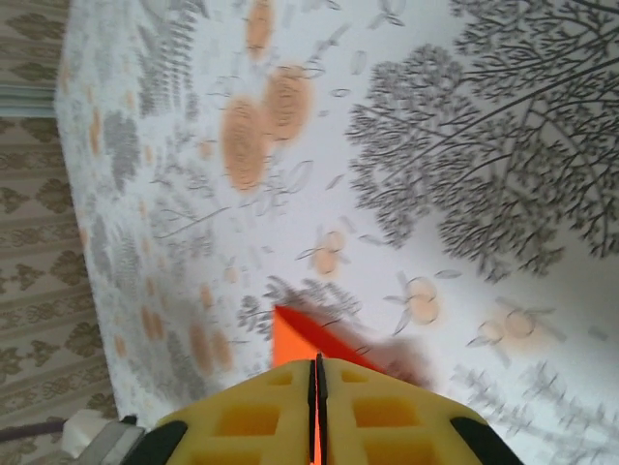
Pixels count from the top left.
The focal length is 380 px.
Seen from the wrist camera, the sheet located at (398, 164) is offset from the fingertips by 2.7 cm right.
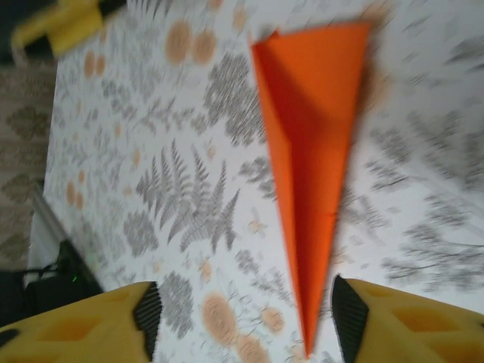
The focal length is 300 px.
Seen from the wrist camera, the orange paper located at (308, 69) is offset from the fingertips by 3.8 cm right.
